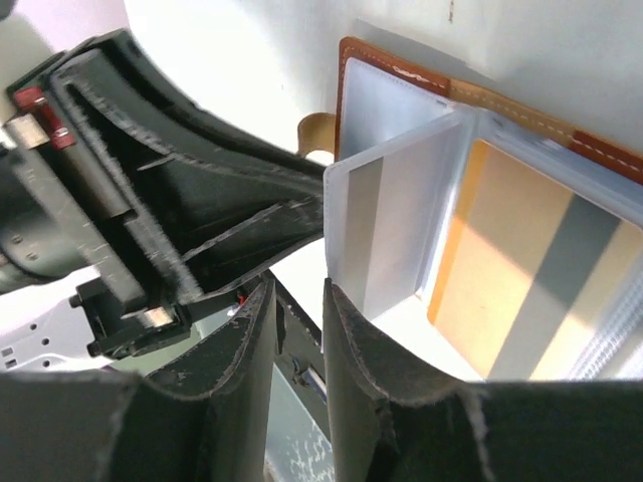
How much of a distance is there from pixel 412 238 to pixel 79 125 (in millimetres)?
122

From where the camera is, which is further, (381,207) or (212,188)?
(212,188)

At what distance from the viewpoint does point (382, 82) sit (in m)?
0.17

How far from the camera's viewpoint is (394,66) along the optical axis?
164mm

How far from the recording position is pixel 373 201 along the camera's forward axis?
0.14m

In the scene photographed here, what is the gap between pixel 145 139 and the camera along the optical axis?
0.14 m

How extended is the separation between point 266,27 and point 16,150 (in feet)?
0.52

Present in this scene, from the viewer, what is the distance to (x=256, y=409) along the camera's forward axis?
0.09m

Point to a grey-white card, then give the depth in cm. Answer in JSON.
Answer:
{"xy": [386, 227], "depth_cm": 15.4}

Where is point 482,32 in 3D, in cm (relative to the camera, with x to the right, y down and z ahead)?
(4.9, -6.4, 13.4)

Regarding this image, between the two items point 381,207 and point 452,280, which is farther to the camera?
point 452,280

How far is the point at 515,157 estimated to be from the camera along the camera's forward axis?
12.5cm

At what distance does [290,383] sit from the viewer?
434 millimetres

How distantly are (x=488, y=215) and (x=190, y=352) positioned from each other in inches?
3.99

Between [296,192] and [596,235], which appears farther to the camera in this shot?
[296,192]

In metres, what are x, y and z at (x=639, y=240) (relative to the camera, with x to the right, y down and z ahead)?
(0.075, 0.000, 0.105)

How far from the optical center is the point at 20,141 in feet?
0.42

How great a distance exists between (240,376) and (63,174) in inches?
4.33
